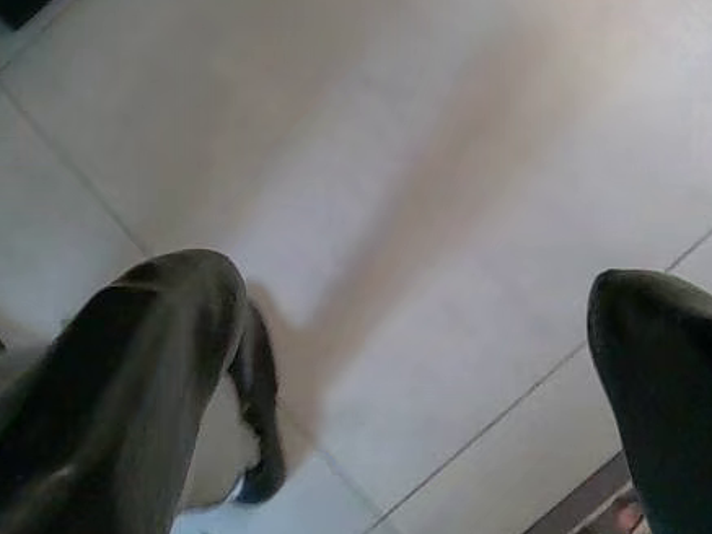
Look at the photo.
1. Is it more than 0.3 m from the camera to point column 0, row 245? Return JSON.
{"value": true}
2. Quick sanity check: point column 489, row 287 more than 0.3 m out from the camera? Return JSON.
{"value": true}
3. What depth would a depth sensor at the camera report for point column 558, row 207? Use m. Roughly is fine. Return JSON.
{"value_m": 0.61}
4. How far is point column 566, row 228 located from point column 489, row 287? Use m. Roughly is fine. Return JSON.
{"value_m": 0.09}
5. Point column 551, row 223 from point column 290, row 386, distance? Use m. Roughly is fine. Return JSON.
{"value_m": 0.29}
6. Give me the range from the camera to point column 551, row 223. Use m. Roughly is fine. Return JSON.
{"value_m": 0.61}
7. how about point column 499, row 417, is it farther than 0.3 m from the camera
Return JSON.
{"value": true}
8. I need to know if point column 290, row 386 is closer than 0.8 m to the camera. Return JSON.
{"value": true}
